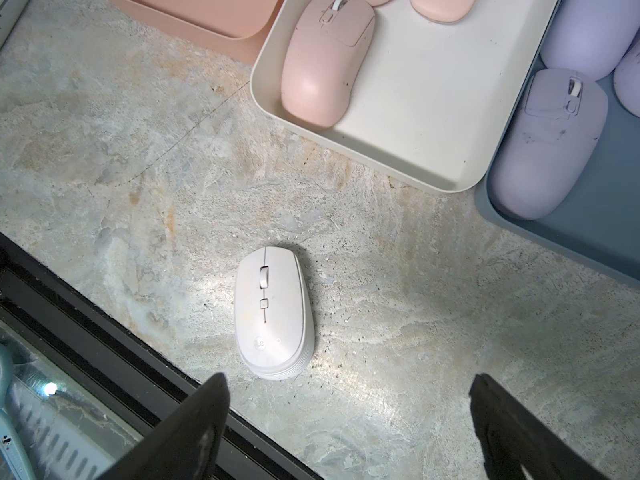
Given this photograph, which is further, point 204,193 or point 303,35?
point 204,193

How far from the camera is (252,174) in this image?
252 millimetres

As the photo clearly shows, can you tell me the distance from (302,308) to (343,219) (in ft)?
0.256

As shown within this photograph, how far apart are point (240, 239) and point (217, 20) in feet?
0.655

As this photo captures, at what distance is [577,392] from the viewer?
192 millimetres

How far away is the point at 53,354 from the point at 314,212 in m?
0.268

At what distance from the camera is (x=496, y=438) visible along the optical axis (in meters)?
0.076

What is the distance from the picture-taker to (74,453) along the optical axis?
0.846ft

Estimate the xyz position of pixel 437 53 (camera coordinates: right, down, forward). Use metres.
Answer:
(0.104, -0.153, 0.227)

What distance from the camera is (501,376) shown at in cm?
20.3

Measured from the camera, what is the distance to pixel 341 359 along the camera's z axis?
0.226 metres

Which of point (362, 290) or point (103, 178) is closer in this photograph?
point (362, 290)

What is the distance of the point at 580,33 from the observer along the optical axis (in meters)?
0.183

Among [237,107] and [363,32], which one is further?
[237,107]

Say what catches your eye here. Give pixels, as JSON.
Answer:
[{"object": "pink mouse", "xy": [439, 9]}]

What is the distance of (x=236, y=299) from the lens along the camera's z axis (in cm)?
22.3

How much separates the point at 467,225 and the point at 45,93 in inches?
16.76

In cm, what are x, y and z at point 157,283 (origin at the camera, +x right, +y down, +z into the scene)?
(-14.6, 3.7, 26.1)
